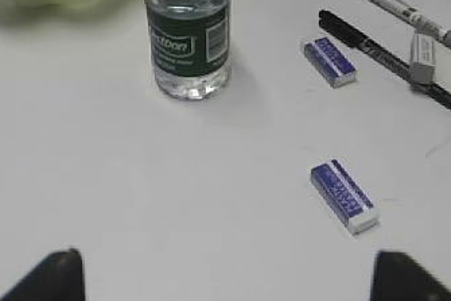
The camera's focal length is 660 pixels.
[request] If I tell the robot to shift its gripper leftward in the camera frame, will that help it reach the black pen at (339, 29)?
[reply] no
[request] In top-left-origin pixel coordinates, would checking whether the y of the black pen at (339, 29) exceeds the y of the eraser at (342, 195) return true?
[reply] no
